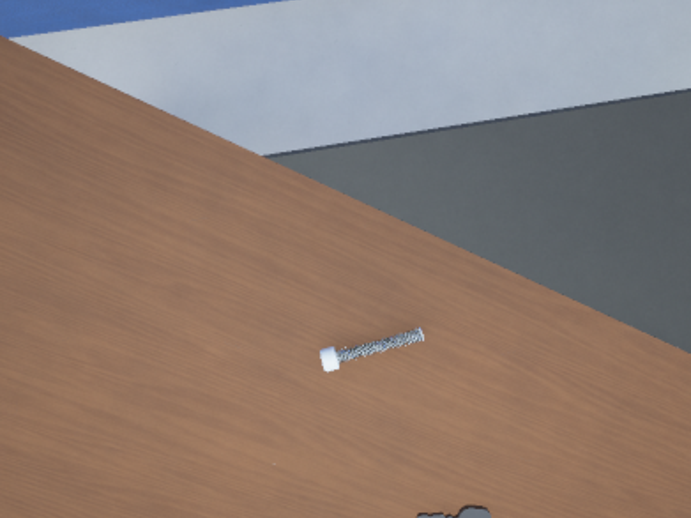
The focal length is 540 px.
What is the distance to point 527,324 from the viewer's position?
0.30 metres

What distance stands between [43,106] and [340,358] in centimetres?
19.1

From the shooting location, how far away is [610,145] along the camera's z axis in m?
0.28

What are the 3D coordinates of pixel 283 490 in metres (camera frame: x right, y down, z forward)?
(-0.035, 0.134, 0.311)

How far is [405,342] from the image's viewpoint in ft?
0.95

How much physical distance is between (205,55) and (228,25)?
0.07 meters

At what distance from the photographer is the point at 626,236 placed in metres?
0.29

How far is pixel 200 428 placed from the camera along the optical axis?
0.991ft

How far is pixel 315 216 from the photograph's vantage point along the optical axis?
284 mm

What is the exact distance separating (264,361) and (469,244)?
0.425 ft

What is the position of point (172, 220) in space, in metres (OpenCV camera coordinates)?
(-0.088, -0.020, 0.281)

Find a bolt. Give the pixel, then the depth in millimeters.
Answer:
(354, 352), 289 millimeters

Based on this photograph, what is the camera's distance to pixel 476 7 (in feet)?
3.24

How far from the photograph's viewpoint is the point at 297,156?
27.9cm
